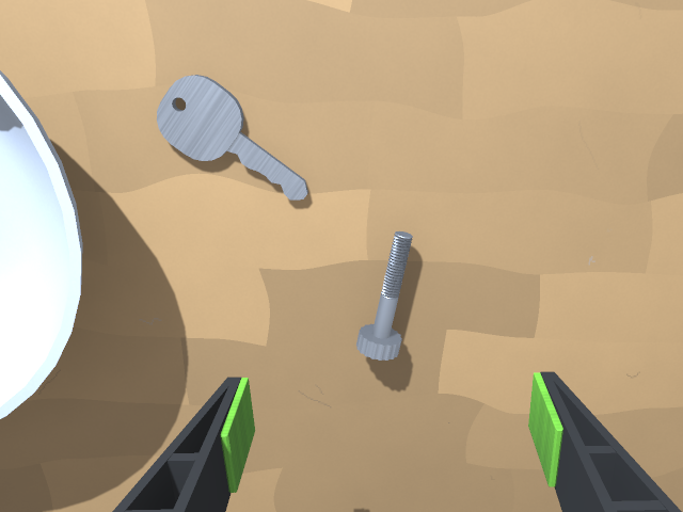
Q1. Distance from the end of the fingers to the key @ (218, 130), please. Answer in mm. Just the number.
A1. 94

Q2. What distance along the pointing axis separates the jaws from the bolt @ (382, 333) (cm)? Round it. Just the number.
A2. 5

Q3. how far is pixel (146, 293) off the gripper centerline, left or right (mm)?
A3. left: 81

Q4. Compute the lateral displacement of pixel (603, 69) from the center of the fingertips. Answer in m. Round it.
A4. right: 0.06

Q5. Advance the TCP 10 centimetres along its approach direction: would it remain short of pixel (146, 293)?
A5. Nope.

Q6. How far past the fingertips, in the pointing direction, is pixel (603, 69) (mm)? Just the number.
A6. 65

